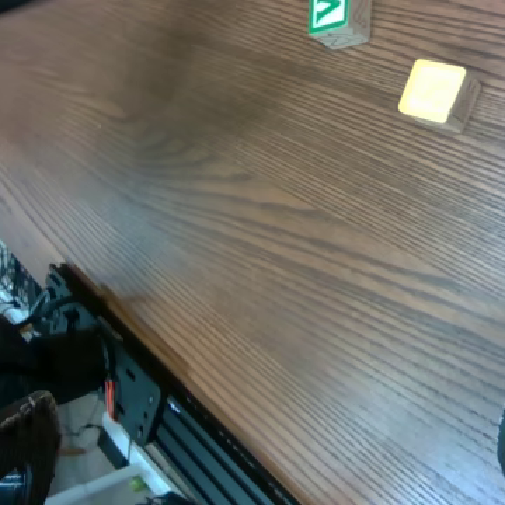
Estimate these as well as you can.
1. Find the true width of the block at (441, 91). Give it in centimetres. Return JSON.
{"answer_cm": 3.8}
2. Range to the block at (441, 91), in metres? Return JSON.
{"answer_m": 0.242}
